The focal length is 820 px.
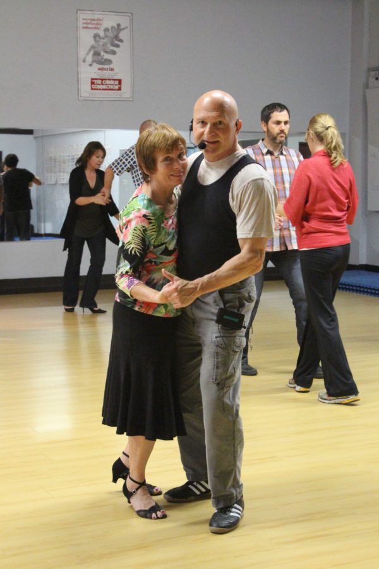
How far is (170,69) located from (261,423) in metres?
6.92

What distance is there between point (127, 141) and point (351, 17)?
12.1 feet

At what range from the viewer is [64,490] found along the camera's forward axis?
334cm

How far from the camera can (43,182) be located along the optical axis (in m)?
10.1

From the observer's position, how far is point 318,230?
464 cm

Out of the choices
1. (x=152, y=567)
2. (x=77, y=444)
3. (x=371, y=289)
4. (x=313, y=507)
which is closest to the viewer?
(x=152, y=567)

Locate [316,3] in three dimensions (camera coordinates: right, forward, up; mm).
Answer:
(1718, 11070, 3790)

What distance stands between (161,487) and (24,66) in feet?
23.9

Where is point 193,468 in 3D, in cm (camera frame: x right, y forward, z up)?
(2, 320, -72)

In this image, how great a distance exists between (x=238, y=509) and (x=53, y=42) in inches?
309

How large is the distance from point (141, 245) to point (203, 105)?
0.52 metres

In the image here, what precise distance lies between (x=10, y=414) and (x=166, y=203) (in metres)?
2.07

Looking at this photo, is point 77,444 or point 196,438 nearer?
point 196,438

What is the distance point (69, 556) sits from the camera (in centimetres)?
270

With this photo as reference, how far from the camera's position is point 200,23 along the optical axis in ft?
34.1

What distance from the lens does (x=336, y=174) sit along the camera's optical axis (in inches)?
184

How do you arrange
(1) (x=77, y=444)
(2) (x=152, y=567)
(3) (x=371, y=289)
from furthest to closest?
(3) (x=371, y=289) > (1) (x=77, y=444) > (2) (x=152, y=567)

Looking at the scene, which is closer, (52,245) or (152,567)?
(152,567)

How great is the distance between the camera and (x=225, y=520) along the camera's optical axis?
290cm

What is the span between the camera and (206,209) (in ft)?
9.30

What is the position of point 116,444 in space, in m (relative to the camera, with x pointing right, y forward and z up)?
(-0.35, 3.93, -0.77)

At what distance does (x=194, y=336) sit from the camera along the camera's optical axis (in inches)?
118

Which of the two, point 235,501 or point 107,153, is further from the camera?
point 107,153
